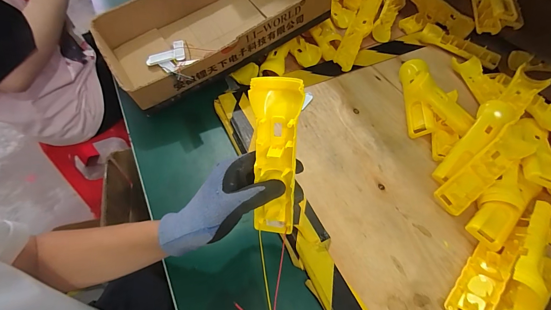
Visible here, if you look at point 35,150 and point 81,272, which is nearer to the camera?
point 81,272

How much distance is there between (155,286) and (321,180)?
32.9cm

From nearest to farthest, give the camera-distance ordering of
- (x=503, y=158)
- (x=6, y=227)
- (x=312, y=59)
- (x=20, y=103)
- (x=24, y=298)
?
(x=24, y=298) < (x=6, y=227) < (x=503, y=158) < (x=312, y=59) < (x=20, y=103)

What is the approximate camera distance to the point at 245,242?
40.7 centimetres

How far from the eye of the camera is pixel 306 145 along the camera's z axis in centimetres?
48.0

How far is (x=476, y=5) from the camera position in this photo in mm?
633

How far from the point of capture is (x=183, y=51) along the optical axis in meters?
0.571

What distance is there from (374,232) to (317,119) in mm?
215

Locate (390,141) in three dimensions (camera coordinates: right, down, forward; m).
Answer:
(0.195, -0.022, 0.488)

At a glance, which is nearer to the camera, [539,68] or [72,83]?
[539,68]

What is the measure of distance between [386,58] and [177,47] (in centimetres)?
43.3

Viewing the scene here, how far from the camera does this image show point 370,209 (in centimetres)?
41.6

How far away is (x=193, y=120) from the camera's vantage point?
52.6 centimetres

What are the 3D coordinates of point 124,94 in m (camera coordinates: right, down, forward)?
(-0.261, -0.105, 0.501)

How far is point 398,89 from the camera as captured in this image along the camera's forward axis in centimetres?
56.8

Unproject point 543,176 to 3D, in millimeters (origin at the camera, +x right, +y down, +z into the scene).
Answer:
(363, 29, 392)

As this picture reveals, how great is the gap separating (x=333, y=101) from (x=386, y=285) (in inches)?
12.59

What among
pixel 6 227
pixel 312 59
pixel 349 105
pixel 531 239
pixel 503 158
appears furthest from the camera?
pixel 312 59

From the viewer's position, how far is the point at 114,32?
0.581 metres

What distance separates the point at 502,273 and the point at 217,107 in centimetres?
48.2

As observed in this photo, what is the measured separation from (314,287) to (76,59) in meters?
0.828

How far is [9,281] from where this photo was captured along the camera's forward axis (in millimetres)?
261

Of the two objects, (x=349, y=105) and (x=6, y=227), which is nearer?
(x=6, y=227)
